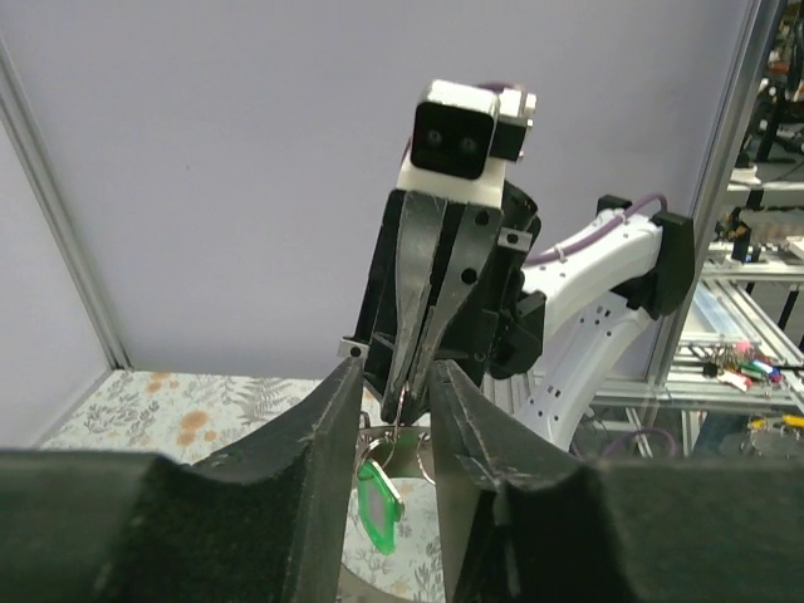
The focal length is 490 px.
The gap from the gripper tips to the green tag is around 6 centimetres.
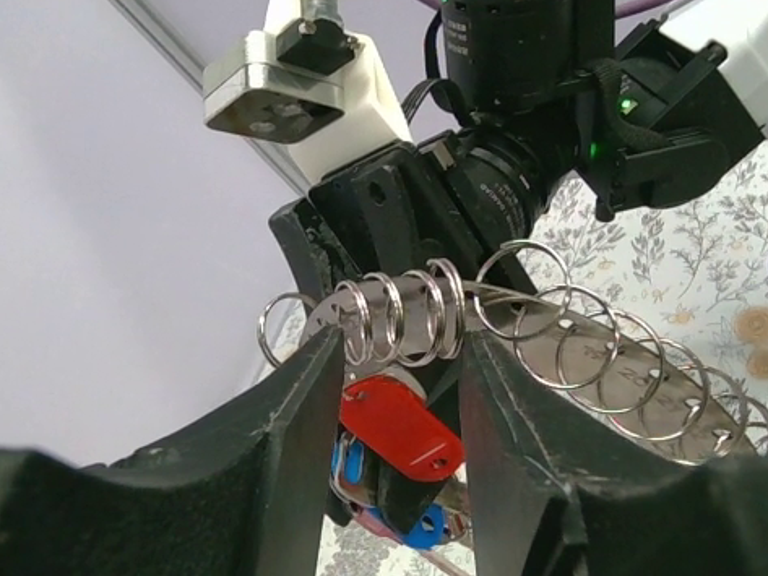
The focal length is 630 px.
The gap from the gripper tips to the red-tagged key is around 4 centimetres.
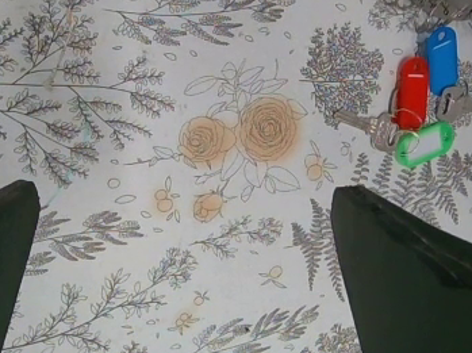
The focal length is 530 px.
The gap from the gripper tips to the blue key at pixel (442, 61) is around 26 centimetres.
